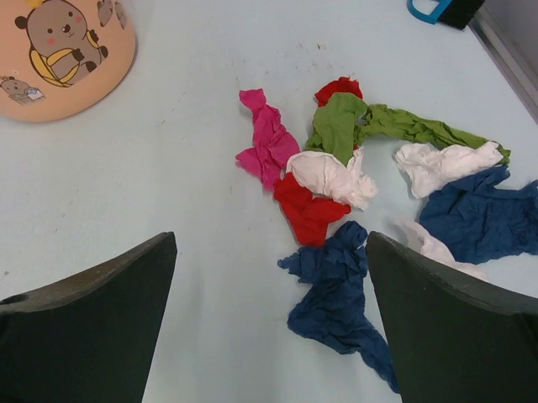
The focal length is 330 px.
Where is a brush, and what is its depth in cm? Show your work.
Location: (455, 13)
Opposite edges: (413, 14), (474, 14)
Span in pixels = 474 - 413 = 61 px
Real span ≈ 6.7 cm
Distance from the camera = focal length · real span / span in pixels = 330 · 6.7 / 61 = 36.2 cm
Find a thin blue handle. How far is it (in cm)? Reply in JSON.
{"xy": [430, 18], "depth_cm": 38.2}
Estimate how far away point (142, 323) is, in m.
0.11
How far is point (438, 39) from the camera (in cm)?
37.2
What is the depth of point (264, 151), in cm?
31.7
